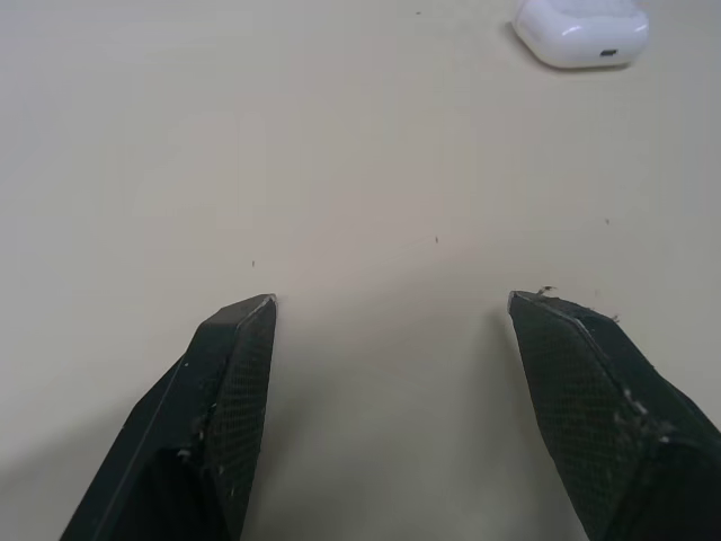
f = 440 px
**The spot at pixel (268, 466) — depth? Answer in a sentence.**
The distance from the camera to the spot at pixel (268, 466) comes out to 8.6 centimeters.

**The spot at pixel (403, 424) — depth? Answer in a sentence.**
The distance from the camera to the spot at pixel (403, 424) comes out to 9.3 centimeters.

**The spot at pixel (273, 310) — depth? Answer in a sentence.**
The distance from the camera to the spot at pixel (273, 310) comes out to 10.1 centimeters.

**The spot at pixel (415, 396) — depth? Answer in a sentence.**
The distance from the camera to the spot at pixel (415, 396) comes out to 9.6 centimeters.

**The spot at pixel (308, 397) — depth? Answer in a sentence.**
The distance from the camera to the spot at pixel (308, 397) comes out to 9.4 centimeters.

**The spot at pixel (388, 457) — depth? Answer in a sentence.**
The distance from the camera to the spot at pixel (388, 457) comes out to 8.9 centimeters.

